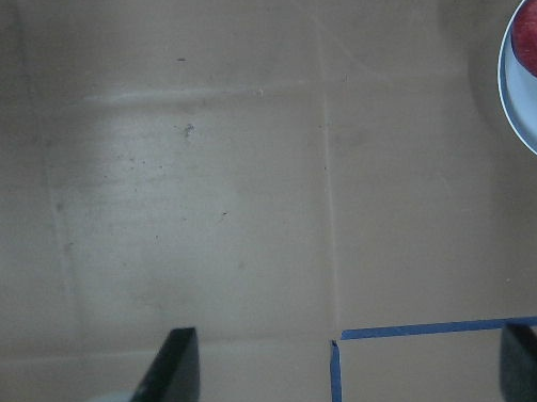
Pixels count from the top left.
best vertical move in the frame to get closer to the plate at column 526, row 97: up
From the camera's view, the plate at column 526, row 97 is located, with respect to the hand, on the right.
